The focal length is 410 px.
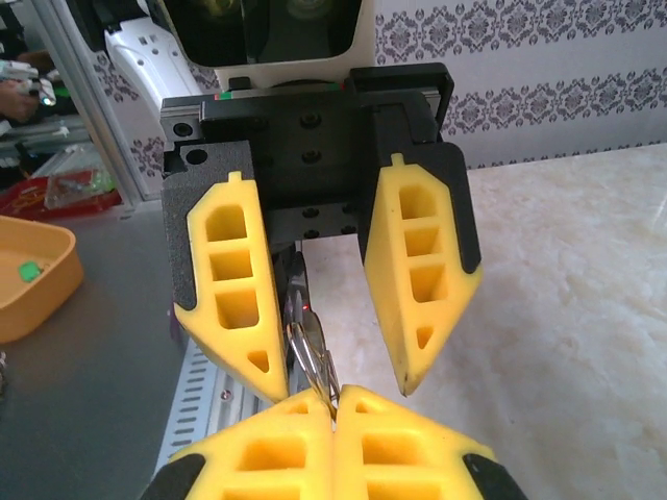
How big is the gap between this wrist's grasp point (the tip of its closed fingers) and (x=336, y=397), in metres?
0.010

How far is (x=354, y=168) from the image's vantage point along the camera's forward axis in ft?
0.485

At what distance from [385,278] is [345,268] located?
396mm

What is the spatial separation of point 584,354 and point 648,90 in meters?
0.574

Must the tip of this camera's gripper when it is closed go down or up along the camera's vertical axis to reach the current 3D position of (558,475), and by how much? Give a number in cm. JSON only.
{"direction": "down", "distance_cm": 13.2}

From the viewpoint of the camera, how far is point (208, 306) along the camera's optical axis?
0.348 feet

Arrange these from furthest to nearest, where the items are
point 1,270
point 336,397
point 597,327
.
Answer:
1. point 1,270
2. point 597,327
3. point 336,397

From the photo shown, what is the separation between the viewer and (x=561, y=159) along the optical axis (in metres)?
0.677

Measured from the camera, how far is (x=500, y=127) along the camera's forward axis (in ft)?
2.347

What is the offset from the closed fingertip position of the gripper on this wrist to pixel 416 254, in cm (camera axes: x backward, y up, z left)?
(-3.0, 3.5, -2.4)

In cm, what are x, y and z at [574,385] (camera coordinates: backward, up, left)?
(-36.2, -11.7, -21.5)

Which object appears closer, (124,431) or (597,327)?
(124,431)

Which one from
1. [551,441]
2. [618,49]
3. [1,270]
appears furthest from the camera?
[618,49]

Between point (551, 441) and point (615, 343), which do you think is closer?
point (551, 441)

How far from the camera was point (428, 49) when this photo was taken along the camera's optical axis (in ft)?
2.060

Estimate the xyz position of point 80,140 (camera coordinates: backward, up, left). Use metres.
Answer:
(-1.013, 0.286, 0.631)

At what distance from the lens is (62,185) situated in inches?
28.46

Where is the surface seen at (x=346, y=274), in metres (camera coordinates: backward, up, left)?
(-0.514, -0.025, -0.016)

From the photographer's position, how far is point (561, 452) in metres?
0.319

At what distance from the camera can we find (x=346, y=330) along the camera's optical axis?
44.2 centimetres

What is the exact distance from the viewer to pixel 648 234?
507 millimetres

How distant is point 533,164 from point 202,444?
725 millimetres

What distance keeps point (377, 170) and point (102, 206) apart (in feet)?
2.370

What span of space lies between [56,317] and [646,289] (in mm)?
689

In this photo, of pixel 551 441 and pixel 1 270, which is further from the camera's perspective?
pixel 1 270

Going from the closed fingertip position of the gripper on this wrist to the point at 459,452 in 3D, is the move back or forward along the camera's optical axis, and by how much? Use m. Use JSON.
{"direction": "back", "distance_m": 0.029}

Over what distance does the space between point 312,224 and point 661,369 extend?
38.1 cm
